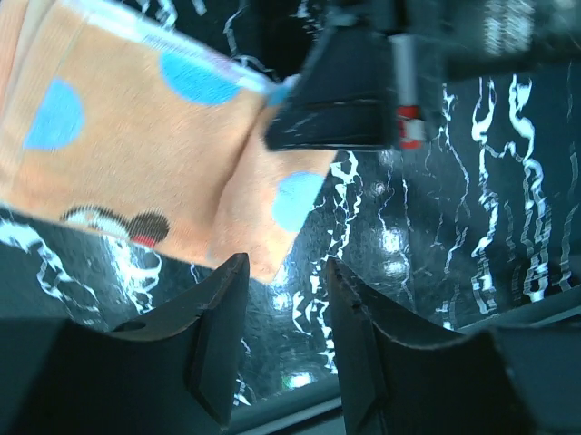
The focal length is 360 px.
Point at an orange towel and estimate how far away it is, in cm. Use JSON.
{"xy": [132, 127], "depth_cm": 20.4}
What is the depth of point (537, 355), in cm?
3.2
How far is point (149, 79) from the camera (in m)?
0.201
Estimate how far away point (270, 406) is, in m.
0.290
